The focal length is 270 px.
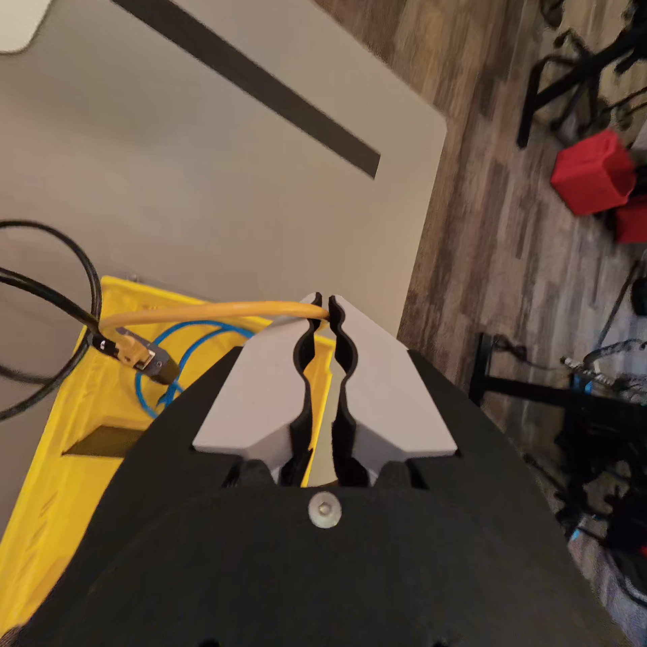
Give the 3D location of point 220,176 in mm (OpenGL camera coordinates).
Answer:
(-129, 185, -341)

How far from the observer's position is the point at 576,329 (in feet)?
6.614

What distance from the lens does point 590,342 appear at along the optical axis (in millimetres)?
2102

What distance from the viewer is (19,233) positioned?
262mm

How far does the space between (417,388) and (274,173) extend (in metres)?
0.378

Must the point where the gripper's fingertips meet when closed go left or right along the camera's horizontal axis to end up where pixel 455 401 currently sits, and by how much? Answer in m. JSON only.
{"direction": "right", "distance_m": 0.037}

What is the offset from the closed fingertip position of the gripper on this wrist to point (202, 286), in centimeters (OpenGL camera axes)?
(-14.8, 3.1, -17.8)

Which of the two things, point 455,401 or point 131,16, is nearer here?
point 455,401

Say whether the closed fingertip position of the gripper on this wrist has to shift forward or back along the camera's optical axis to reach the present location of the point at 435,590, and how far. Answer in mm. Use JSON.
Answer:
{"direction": "back", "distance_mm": 112}

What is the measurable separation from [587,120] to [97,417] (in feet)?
11.079

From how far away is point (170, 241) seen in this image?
0.317 metres

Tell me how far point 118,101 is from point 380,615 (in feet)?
1.473

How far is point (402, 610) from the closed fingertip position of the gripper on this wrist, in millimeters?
127

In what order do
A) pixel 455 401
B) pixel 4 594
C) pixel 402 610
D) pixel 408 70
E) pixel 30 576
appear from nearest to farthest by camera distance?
pixel 402 610 → pixel 455 401 → pixel 4 594 → pixel 30 576 → pixel 408 70

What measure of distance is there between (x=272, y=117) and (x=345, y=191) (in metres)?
0.138

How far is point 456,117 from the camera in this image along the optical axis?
4.948 feet

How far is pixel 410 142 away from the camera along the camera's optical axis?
47.1 centimetres

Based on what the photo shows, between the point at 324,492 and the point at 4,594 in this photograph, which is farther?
the point at 4,594

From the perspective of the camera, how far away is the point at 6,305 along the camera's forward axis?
258 mm

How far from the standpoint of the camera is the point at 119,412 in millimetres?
292

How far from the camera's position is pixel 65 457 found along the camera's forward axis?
0.220m

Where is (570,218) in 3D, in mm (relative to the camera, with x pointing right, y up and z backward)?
(1815, 774, -1996)

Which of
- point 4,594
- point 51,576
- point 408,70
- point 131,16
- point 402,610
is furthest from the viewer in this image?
point 408,70

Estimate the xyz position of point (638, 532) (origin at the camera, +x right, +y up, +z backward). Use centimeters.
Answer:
(149.8, -99.5, -129.2)

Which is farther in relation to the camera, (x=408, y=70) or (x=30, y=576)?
(x=408, y=70)

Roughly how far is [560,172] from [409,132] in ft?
6.992

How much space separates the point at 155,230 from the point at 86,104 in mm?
139
